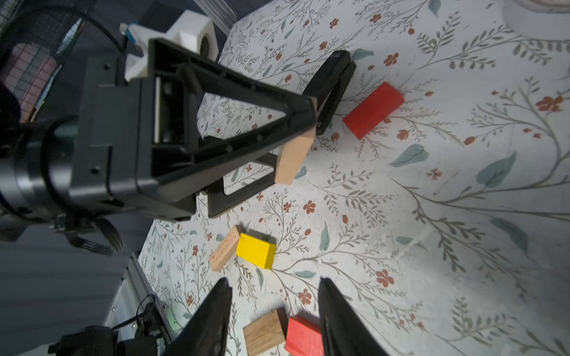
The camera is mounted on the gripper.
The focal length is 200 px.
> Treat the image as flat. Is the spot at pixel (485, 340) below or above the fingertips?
In the image, the spot at pixel (485, 340) is below the fingertips.
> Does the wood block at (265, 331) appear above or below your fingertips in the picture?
The wood block at (265, 331) appears below the fingertips in the picture.
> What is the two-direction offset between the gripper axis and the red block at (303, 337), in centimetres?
The gripper should go 2.7 cm right and 13.6 cm down.
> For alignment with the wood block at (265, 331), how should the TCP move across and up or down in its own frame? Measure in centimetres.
It's 1.3 cm left and 16.0 cm down.
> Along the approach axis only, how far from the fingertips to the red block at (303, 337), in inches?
Approximately 1.9 in.
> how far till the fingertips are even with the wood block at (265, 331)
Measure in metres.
Roughly 0.065 m ahead of the tips.
